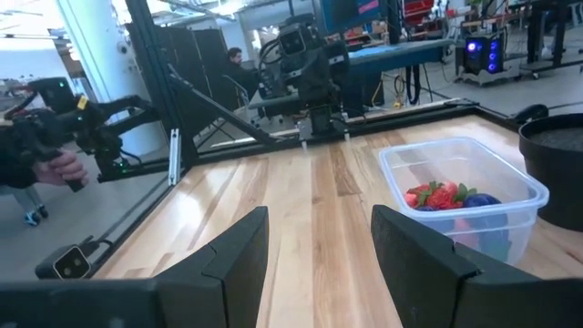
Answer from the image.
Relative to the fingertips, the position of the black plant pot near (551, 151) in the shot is higher.
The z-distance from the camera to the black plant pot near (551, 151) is 11.5 inches.
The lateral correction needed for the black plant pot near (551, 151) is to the right.
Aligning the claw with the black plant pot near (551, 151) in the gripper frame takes 9.7 inches right and 1.3 inches down.
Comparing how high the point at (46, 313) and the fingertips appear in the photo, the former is lower.
